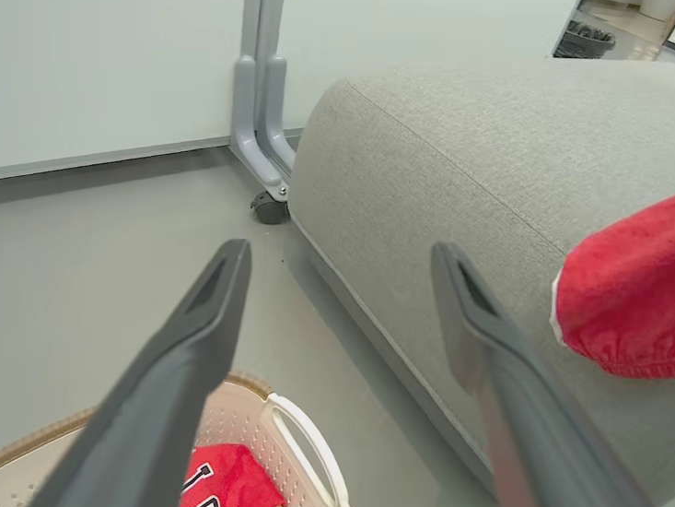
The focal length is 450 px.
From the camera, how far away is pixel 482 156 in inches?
17.28

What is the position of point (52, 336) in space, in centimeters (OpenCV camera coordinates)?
(-36.5, 10.6, 56.7)

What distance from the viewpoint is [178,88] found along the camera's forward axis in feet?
2.439

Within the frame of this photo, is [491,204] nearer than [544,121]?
Yes

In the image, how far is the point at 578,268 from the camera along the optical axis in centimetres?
28.9

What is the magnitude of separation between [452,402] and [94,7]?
0.684 metres

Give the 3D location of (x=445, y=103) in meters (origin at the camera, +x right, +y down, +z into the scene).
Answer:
(0.121, -0.169, 0.499)

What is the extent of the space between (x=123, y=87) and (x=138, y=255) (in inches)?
10.57

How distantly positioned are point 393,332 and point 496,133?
24.3cm

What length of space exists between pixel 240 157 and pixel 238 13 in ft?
0.807

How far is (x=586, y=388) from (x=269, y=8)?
0.722m

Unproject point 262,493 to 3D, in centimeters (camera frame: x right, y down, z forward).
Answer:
(-6.9, 22.3, 42.4)

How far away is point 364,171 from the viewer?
1.657ft

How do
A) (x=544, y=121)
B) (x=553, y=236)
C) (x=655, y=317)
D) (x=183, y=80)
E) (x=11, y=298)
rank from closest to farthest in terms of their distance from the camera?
(x=655, y=317) → (x=553, y=236) → (x=544, y=121) → (x=11, y=298) → (x=183, y=80)

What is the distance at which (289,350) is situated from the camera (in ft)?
2.071

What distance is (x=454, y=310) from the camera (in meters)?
0.092

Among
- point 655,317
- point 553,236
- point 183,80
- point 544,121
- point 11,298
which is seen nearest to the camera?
point 655,317

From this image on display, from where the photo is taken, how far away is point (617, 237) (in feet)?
0.915

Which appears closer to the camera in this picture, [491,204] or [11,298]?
[491,204]

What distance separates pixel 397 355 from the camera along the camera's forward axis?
536 millimetres

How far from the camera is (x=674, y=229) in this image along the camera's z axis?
0.254m

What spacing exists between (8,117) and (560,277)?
73.3cm

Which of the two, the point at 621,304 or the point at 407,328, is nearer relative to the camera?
the point at 621,304
